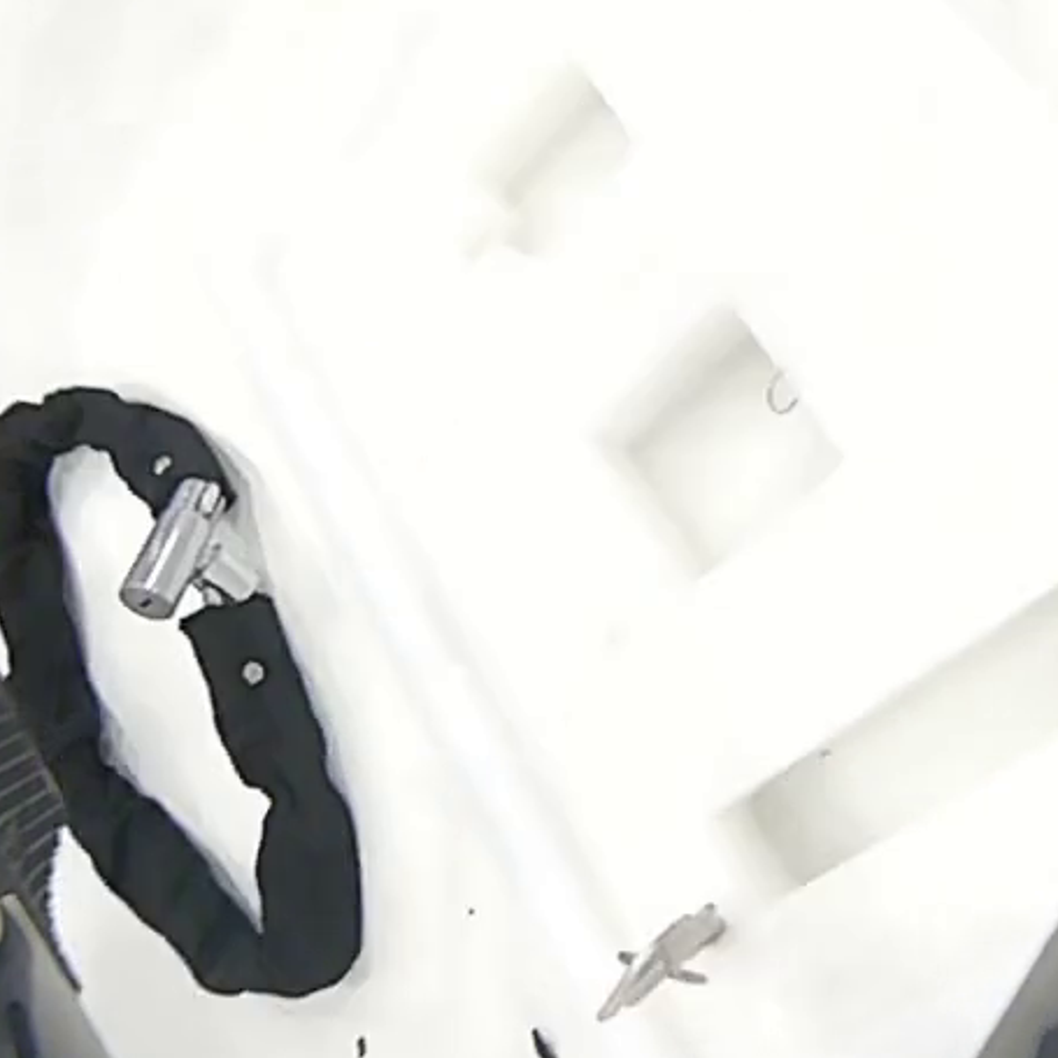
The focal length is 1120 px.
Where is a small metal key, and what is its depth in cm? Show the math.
Location: (663, 959)
Opposite edges: (604, 998), (727, 932)
Apparent size = √((727 - 604)² + (998 - 932)²) = 140 px
True size ≈ 4.0 cm
Depth = focal length × true size / apparent size = 1120 × 4.0 / 140 = 32.0 cm
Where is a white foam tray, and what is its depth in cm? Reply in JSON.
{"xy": [919, 147], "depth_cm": 23.8}
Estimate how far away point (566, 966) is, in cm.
32.2
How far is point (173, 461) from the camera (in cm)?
39.3
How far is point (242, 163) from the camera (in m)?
0.400
